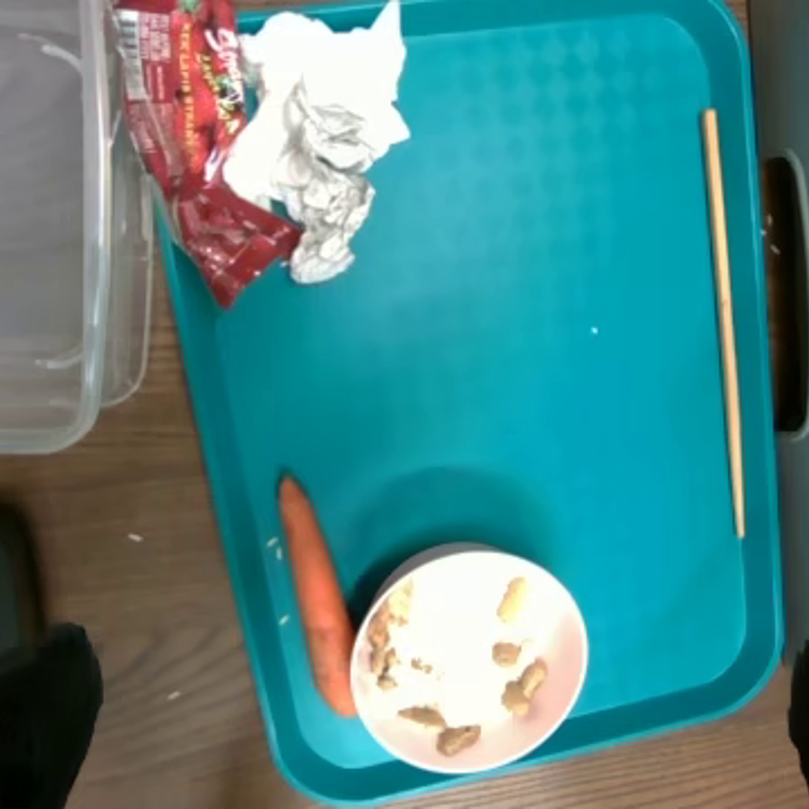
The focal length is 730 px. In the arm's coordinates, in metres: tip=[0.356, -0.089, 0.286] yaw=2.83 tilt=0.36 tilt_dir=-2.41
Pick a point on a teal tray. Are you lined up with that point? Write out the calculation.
Teal tray: at (477, 389)
Going straight down, the gripper lands at: (341, 390)
Offset right in the picture ≈ 0.071 m
Offset up in the picture ≈ 0.000 m
Picture right, in the arm's axes = (cos(yaw), sin(yaw)) = (cos(2.83), sin(2.83)) = (-0.952, 0.307)
Picture up, in the arm's axes = (-sin(yaw), cos(yaw)) = (-0.307, -0.952)
Move = offset right × picture right + offset up × picture up = 0.071 × (-0.952, 0.307) + 0.000 × (-0.307, -0.952) = (-0.068, 0.022) m
New position = tip + move = (0.356, -0.089) + (-0.068, 0.022) = (0.288, -0.067) m
Length of the move = √((-0.068)² + 0.022²) = 0.071 m
Lined up (within 0.02 m)? 0.071 ≥ 0.02, so no
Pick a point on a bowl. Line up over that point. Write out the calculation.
Bowl: at (457, 576)
Going straight down, the gripper lands at: (341, 390)
Offset right in the picture ≈ 0.059 m
Offset up in the picture ≈ -0.099 m
Picture right, in the arm's axes = (cos(yaw), sin(yaw)) = (cos(2.83), sin(2.83)) = (-0.952, 0.307)
Picture up, in the arm's axes = (-sin(yaw), cos(yaw)) = (-0.307, -0.952)
Move = offset right × picture right + offset up × picture up = 0.059 × (-0.952, 0.307) + (-0.099) × (-0.307, -0.952) = (-0.026, 0.112) m
New position = tip + move = (0.356, -0.089) + (-0.026, 0.112) = (0.330, 0.023) m
Length of the move = √((-0.026)² + 0.112²) = 0.115 m
Lined up already (within 0.02 m)? 0.115 ≥ 0.02, so no
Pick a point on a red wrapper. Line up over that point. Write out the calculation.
Red wrapper: at (183, 79)
Going straight down, the gripper lands at: (341, 390)
Offset right in the picture ≈ -0.068 m
Offset up in the picture ≈ 0.141 m
Picture right, in the arm's axes = (cos(yaw), sin(yaw)) = (cos(2.83), sin(2.83)) = (-0.952, 0.307)
Picture up, in the arm's axes = (-sin(yaw), cos(yaw)) = (-0.307, -0.952)
Move = offset right × picture right + offset up × picture up = -0.068 × (-0.952, 0.307) + 0.141 × (-0.307, -0.952) = (0.021, -0.155) m
New position = tip + move = (0.356, -0.089) + (0.021, -0.155) = (0.377, -0.244) m
Length of the move = √(0.021² + (-0.155)²) = 0.156 m
Lined up already (within 0.02 m)? 0.156 ≥ 0.02, so no
